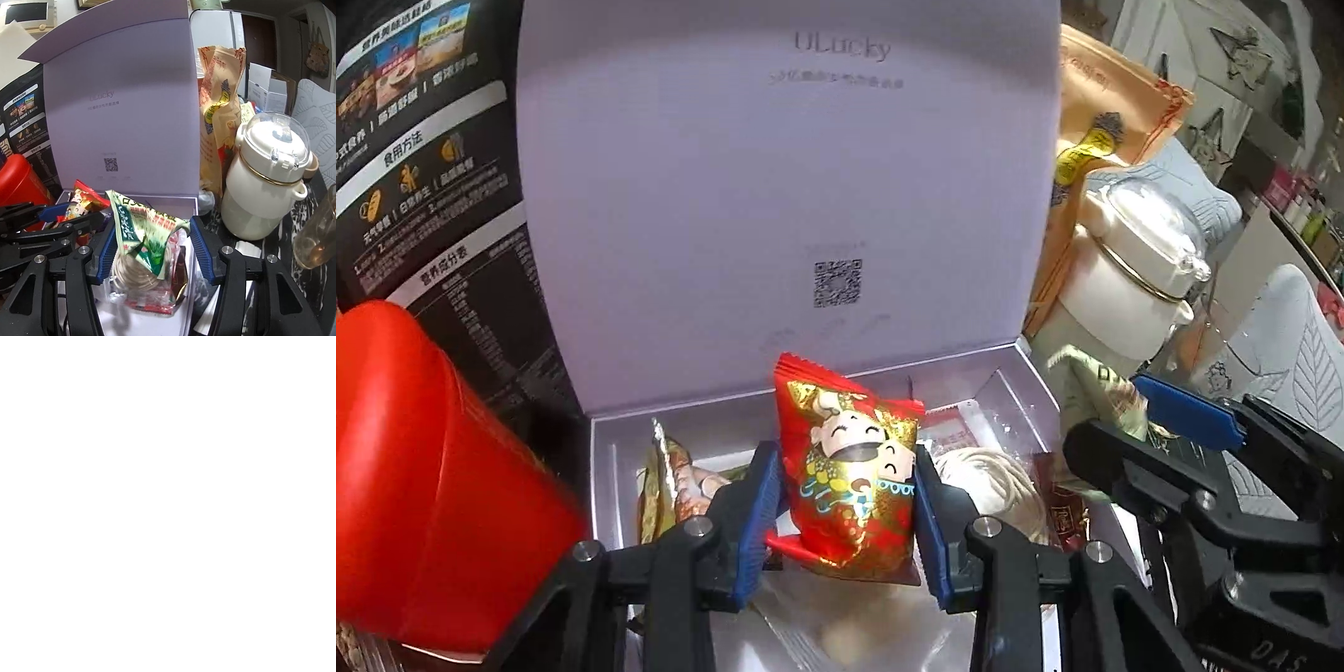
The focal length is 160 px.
* **the crinkled green packet at (x=143, y=232) z distance from camera:** 103 mm
* **the spot at (x=124, y=66) → the crinkled green packet at (x=143, y=232) length:** 173 mm
* **distance from the spot at (x=48, y=95) to the spot at (x=185, y=164):** 227 mm
